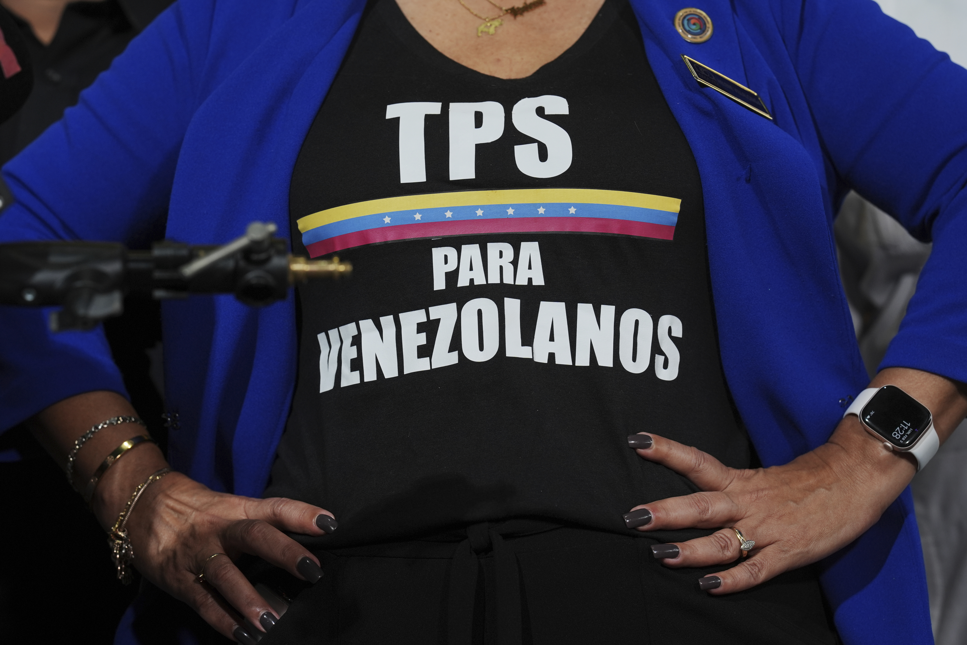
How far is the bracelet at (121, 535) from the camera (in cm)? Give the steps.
Edges: (165, 467), (124, 584)
True size ~ 8.5 cm
Size in pixels = sqrt((165 - 124)**2 + (584 - 467)**2) = 124 px
Focal length ~ 3610 px
Distance = focal length * true size / size in pixels = 3610 * 8.5 / 124 = 247.5 cm
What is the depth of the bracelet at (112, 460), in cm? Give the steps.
Edges: (84, 498), (148, 436)
True size ~ 6.2 cm
Size in pixels = sqrt((148 - 84)**2 + (498 - 436)**2) = 89 px
Distance = focal length * true size / size in pixels = 3610 * 6.2 / 89 = 251.5 cm
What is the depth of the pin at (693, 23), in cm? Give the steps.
Edges: (674, 25), (712, 25)
True size ~ 2.6 cm
Size in pixels = 712 - 674 = 38 px
Distance = focal length * true size / size in pixels = 3610 * 2.6 / 38 = 247.0 cm
